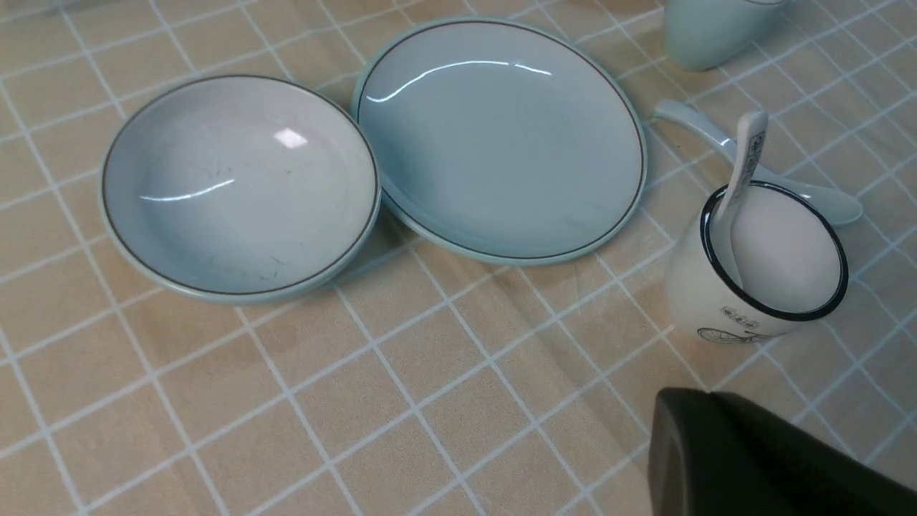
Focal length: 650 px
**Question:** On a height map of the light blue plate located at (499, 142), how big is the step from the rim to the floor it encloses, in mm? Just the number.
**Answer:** 13

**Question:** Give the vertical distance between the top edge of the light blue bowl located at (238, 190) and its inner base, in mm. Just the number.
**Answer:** 40

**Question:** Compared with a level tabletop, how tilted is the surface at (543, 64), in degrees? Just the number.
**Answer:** 25

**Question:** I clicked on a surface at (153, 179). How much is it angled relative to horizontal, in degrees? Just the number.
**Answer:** 62

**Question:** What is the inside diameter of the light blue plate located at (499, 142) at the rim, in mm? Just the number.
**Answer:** 165

